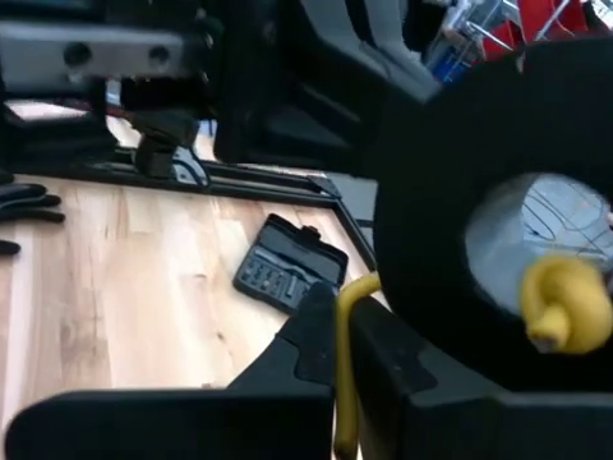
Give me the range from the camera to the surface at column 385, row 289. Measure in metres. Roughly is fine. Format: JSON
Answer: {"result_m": 0.10}
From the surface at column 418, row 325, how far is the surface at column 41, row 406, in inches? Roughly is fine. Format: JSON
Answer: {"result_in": 3}
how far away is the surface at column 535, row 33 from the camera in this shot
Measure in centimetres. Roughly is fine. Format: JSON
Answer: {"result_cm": 259}
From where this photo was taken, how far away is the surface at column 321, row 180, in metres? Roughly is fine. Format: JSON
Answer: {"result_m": 0.86}
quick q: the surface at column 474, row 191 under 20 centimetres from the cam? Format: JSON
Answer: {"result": true}
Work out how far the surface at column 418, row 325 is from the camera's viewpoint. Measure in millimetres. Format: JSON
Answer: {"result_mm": 92}
